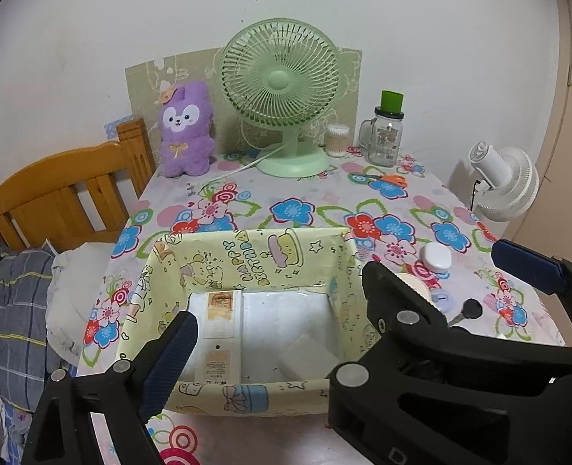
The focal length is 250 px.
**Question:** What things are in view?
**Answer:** Printed box, green fan, purple plush, lidded jar, white fan, wooden chair, floral tablecloth, black gripper

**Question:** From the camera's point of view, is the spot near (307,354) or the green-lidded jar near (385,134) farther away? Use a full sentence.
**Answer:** Of the green-lidded jar near (385,134) and the spot near (307,354), the one farther from the camera is the green-lidded jar.

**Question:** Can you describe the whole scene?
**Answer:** A table with a colourful flower-patterned cover holds an open pale yellow printed box, with a green fan, a purple plush toy and a green-lidded jar behind it. Black gripper parts fill the lower corners of the view. A wooden chair stands to the left and a white fan is off to the right.

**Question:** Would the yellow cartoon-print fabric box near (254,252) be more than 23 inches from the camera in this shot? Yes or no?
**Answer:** No.

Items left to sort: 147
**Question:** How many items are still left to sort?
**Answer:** There are 147 items left to sort.

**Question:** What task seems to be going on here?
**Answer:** Possibly sorting items into a box

